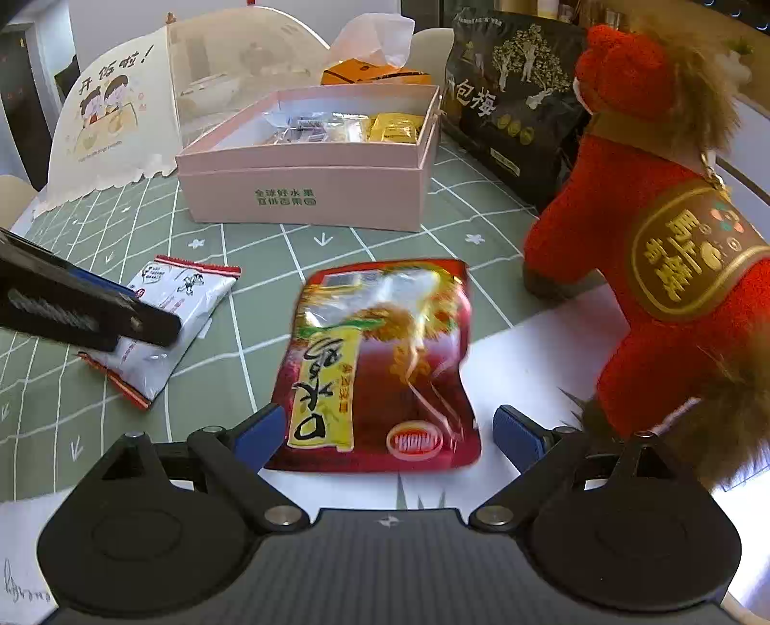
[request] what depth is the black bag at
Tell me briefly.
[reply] The camera is 10.1 in from the black bag.
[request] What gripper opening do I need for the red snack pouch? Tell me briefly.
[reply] My estimate is 3.3 in.
